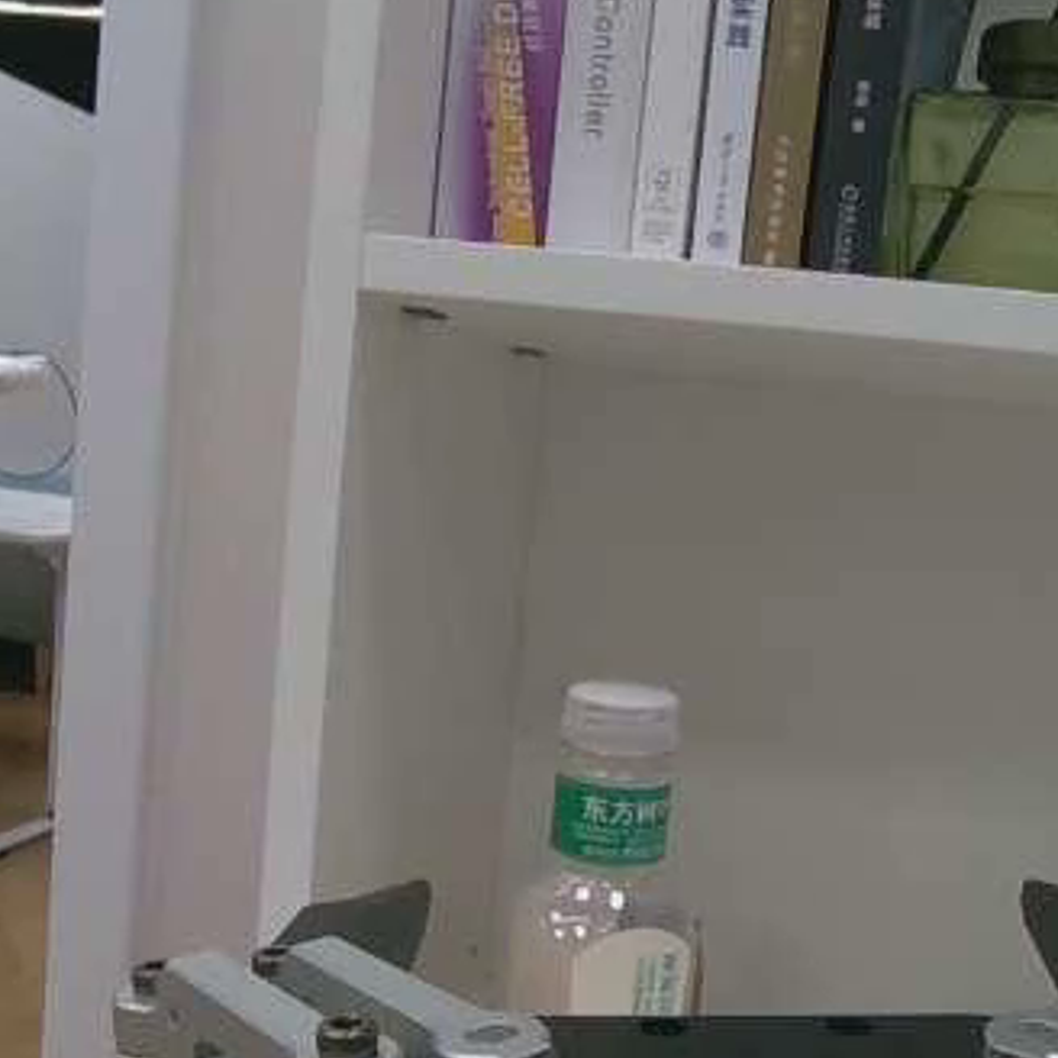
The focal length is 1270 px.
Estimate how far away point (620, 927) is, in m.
0.422
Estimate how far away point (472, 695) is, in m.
0.585
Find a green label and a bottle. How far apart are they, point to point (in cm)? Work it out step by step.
Green label: at (604, 824), depth ≈ 42.8 cm
Bottle: at (598, 949), depth ≈ 41.8 cm
Difference in the image plane ≈ 4.0 cm
Depth difference = 42.8 - 41.8 = 1.0 cm
Distance = √(difference in the image plane² + depth difference²) = √(4.0² + 1.0²) = 4.1 cm
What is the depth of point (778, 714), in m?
0.636
